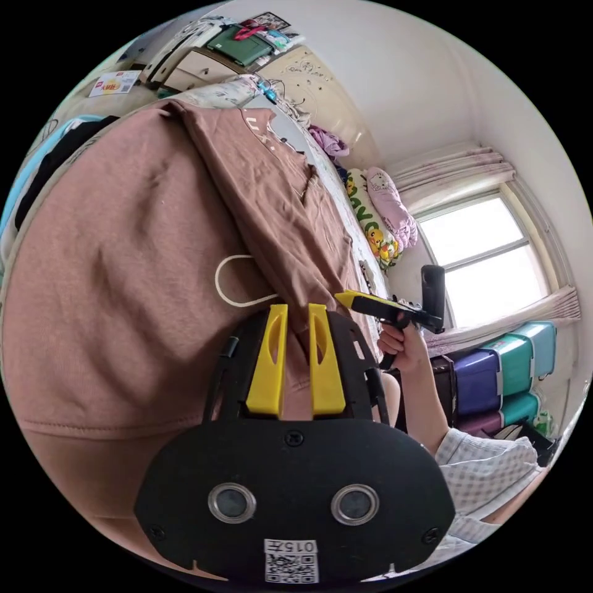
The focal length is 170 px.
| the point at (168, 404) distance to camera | 77 mm |
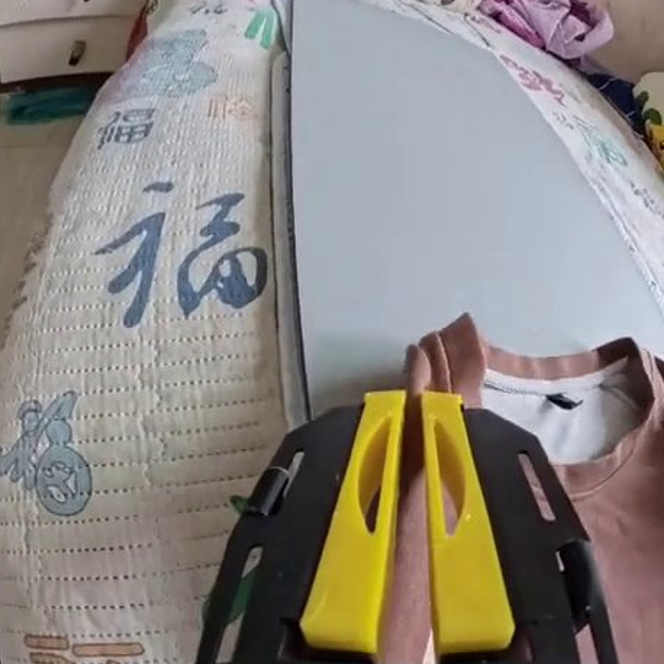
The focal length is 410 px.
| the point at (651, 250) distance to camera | 525 mm |
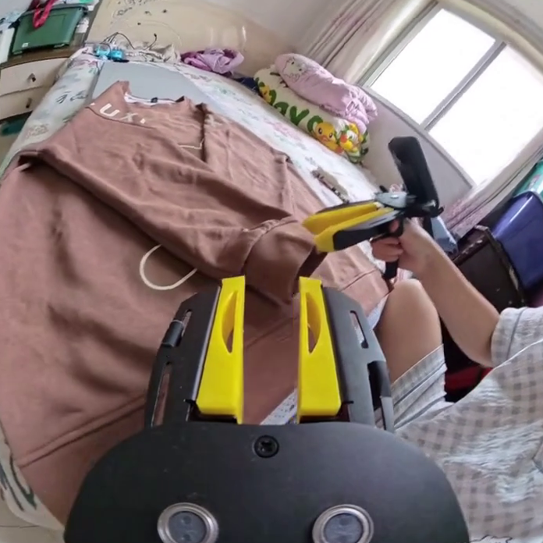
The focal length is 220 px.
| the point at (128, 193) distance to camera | 240 mm |
